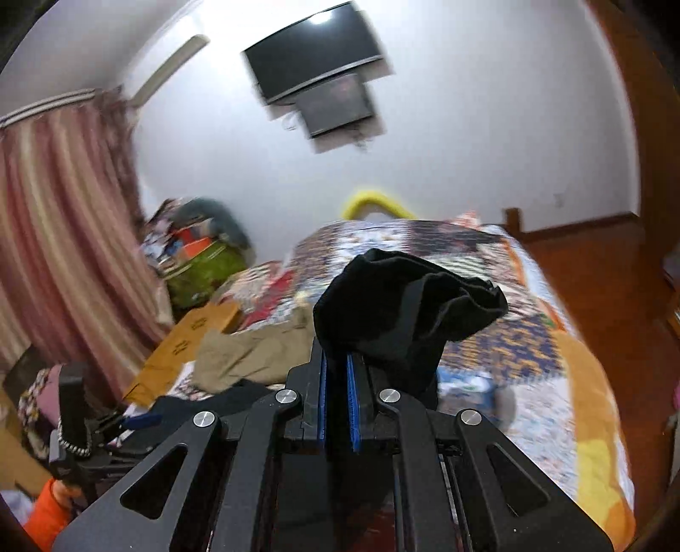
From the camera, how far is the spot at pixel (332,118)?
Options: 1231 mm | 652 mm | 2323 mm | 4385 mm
1231 mm
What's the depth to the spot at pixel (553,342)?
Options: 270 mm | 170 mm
270 mm
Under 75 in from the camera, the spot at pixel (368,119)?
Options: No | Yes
Yes
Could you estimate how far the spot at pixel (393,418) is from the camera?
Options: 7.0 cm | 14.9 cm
7.0 cm
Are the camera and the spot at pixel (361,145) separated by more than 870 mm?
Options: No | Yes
Yes
